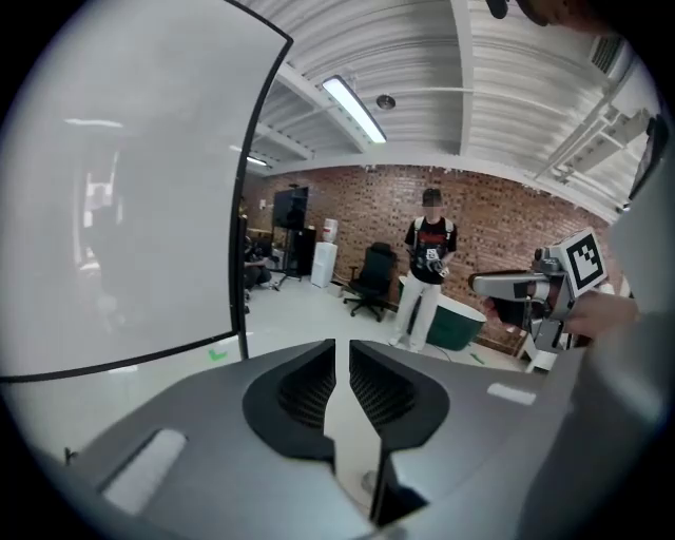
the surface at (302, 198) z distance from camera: 2.240 m.
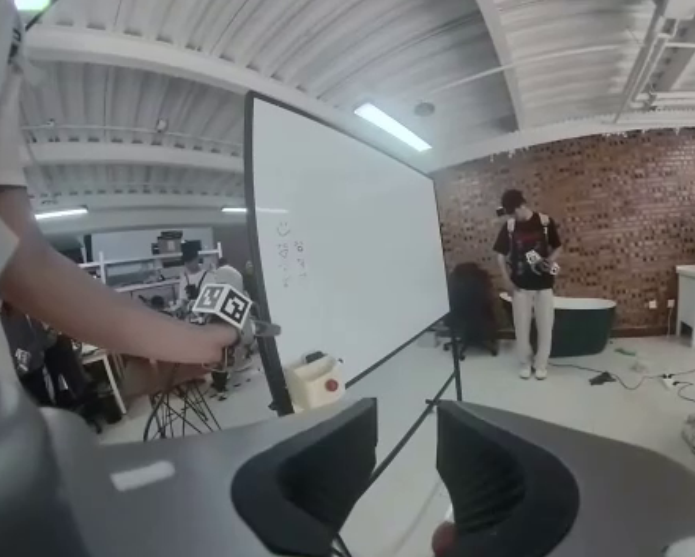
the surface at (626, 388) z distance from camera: 0.881 m.
